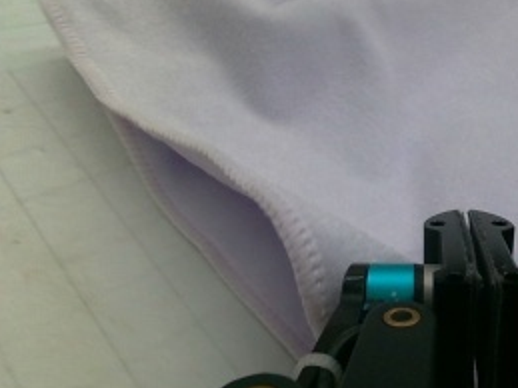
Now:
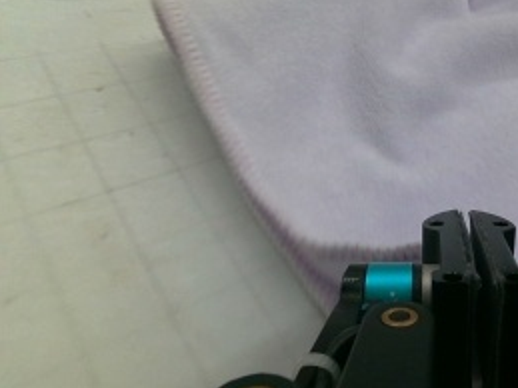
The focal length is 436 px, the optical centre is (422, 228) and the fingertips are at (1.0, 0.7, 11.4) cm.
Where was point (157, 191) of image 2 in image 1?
[68, 198]
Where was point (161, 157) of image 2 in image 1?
[72, 167]
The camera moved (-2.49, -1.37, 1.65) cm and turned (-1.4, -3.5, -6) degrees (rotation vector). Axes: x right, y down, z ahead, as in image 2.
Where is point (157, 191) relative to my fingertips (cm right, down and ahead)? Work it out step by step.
Same point in image 1: (68, 198)
Lens distortion: small
Without the rotation = (68, 198) rotated by (1.4, 3.5, 6) degrees = (114, 155)
Parallax in x = 114 − 157 = -43 px
Pixels from centre = 114 − 422 = -308 px
Depth = (focal length × move right − pixels from centre × move ahead) ÷ parallax = (436 × (-2.49) − (-308) × 1.65) ÷ (-43) = (-1085.64 − (-508.2)) ÷ (-43) = -577.44 ÷ (-43) = 13.4 cm
Right of the camera = (x − centre x) × depth ÷ focal length = (157 − 422) × 13.4 ÷ 436 = -8.1 cm
Down from the camera = (y − centre y) × depth ÷ focal length = (191 − 228) × 13.4 ÷ 436 = -1.1 cm
Offset = (right, down, depth) − fingertips = (-8.1, -1.1, 13.4) − (1.0, 0.7, 11.4) = (-9.1, -1.8, 2.0) cm
Between the fingers? no
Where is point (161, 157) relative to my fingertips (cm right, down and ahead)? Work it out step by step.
Same point in image 1: (72, 167)
Lens distortion: small
Without the rotation = (72, 167) rotated by (1.4, 3.5, 6) degrees = (121, 126)
Parallax in x = 121 − 161 = -40 px
Pixels from centre = 121 − 422 = -301 px
Depth = (focal length × move right − pixels from centre × move ahead) ÷ parallax = (436 × (-2.49) − (-301) × 1.65) ÷ (-40) = (-1085.64 − (-496.65)) ÷ (-40) = -588.99 ÷ (-40) = 14.7 cm
Right of the camera = (x − centre x) × depth ÷ focal length = (161 − 422) × 14.7 ÷ 436 = -8.8 cm
Down from the camera = (y − centre y) × depth ÷ focal length = (157 − 228) × 14.7 ÷ 436 = -2.4 cm
Offset = (right, down, depth) − fingertips = (-8.8, -2.4, 14.7) − (1.0, 0.7, 11.4) = (-9.8, -3.1, 3.3) cm
Between the fingers? no
